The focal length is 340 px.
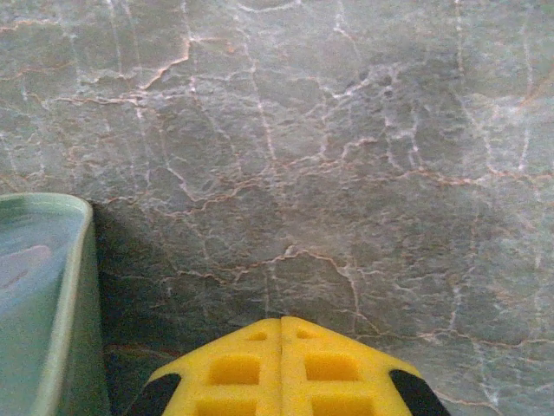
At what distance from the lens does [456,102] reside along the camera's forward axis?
0.070 metres

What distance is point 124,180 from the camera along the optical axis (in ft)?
0.336

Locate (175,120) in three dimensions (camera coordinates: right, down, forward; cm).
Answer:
(-2.7, -2.4, 9.1)

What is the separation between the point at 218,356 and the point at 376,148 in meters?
0.057

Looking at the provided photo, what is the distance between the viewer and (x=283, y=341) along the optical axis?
76 mm

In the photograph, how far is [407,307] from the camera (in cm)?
8.6

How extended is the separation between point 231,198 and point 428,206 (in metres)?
0.050

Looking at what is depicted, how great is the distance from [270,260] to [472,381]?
0.060m

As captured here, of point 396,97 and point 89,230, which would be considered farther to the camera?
point 89,230

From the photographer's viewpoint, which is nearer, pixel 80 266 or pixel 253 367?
pixel 253 367

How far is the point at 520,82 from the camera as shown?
65mm

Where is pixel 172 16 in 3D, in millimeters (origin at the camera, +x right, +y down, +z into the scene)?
(-26, -48, 84)

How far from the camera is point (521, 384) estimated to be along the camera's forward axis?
0.082m

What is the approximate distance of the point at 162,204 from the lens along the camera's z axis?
0.100 meters

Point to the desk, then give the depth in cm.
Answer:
[347, 155], 8.0 cm

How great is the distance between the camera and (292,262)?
0.092 metres

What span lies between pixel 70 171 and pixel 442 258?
112 millimetres

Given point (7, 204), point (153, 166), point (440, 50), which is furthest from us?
point (7, 204)
